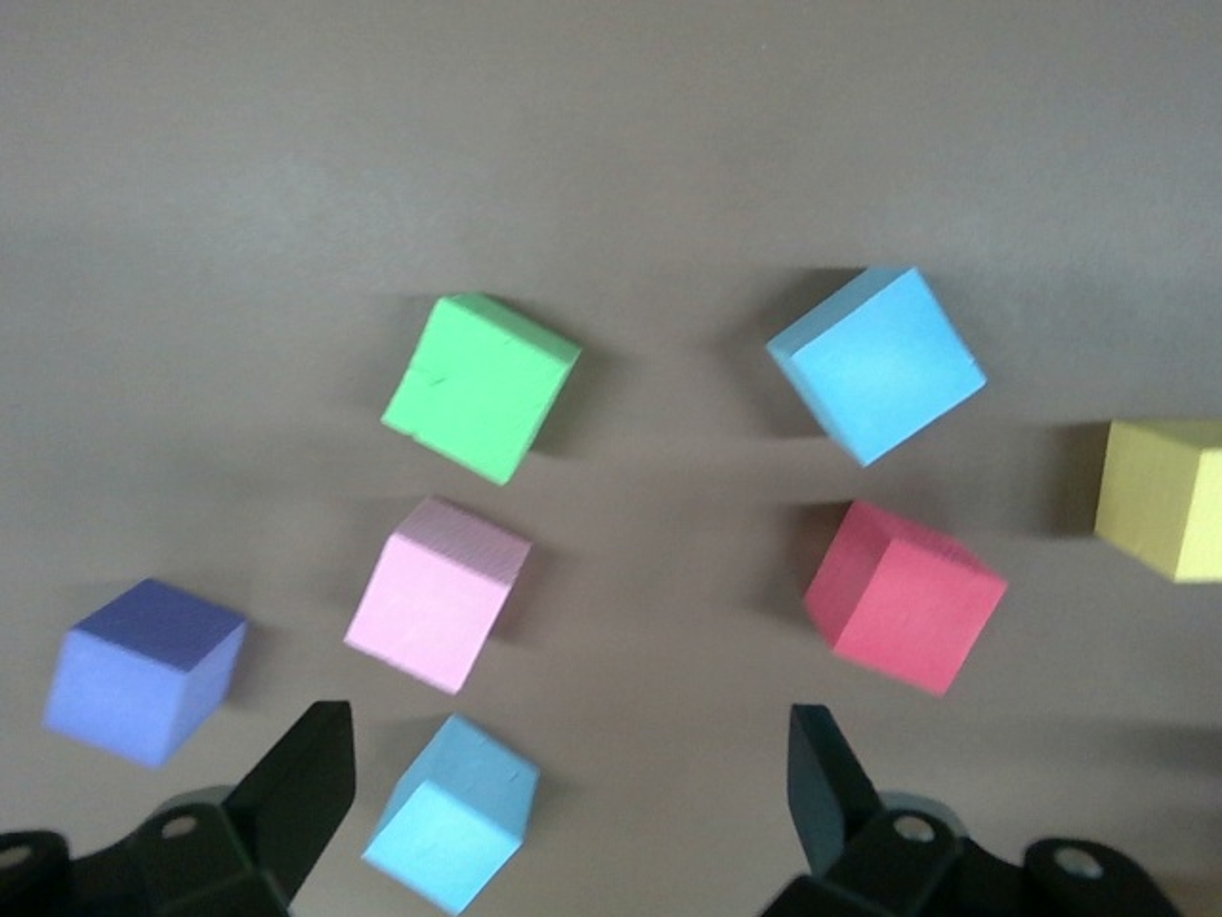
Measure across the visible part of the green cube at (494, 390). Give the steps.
Real size ≈ 6.1 cm
Edges: (416, 350), (545, 417)
Size in pixels = √((545 − 416)² + (417 − 350)²) = 145 px
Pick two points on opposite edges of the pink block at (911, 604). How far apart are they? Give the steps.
Real size ≈ 7.7 cm
Edges: (825, 560), (974, 637)
Size in pixels = √((974 − 825)² + (637 − 560)²) = 168 px
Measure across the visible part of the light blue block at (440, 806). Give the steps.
Real size ≈ 7.2 cm
Edges: (400, 780), (511, 853)
Size in pixels = √((511 − 400)² + (853 − 780)²) = 133 px
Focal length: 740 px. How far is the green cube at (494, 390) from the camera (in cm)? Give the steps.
Distance = focal length × real size ÷ size in pixels = 740 × 6.1 ÷ 145 = 31.1 cm
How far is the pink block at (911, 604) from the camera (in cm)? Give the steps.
Distance = focal length × real size ÷ size in pixels = 740 × 7.7 ÷ 168 = 33.9 cm
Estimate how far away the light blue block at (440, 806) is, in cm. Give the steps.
Distance = focal length × real size ÷ size in pixels = 740 × 7.2 ÷ 133 = 40.1 cm
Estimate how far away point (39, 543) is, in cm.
40.4
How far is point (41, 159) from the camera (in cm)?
35.1
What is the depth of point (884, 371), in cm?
30.8
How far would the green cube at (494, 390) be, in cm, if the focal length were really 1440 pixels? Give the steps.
Distance = focal length × real size ÷ size in pixels = 1440 × 6.1 ÷ 145 = 60.6 cm
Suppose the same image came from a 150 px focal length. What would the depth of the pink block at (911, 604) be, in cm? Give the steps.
Distance = focal length × real size ÷ size in pixels = 150 × 7.7 ÷ 168 = 6.9 cm
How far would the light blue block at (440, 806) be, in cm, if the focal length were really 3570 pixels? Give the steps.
Distance = focal length × real size ÷ size in pixels = 3570 × 7.2 ÷ 133 = 193.3 cm
